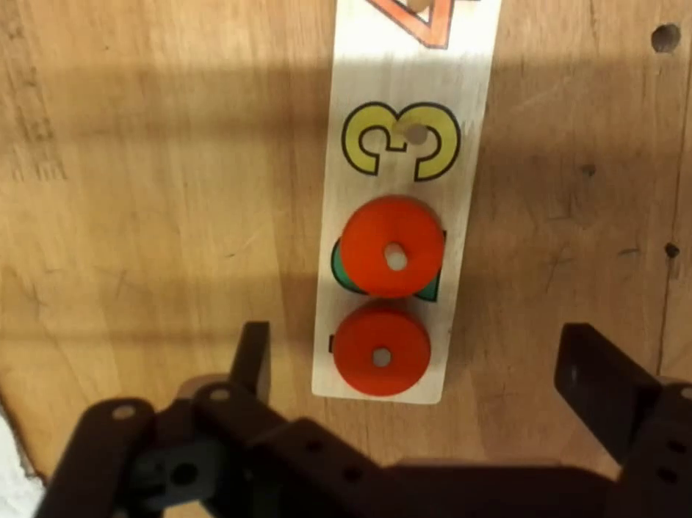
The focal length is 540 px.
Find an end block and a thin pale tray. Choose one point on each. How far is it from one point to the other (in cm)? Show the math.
End block: at (382, 379), depth ≈ 20.6 cm
Thin pale tray: at (371, 81), depth ≈ 19.4 cm
Difference in the image plane ≈ 11.0 cm
Depth difference = 20.6 - 19.4 = 1.2 cm
Total distance = √(difference in the image plane² + depth difference²) = √(11.0² + 1.2²) = 11.1 cm
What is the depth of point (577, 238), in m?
0.208
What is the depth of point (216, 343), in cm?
22.8
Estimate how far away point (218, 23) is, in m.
0.191
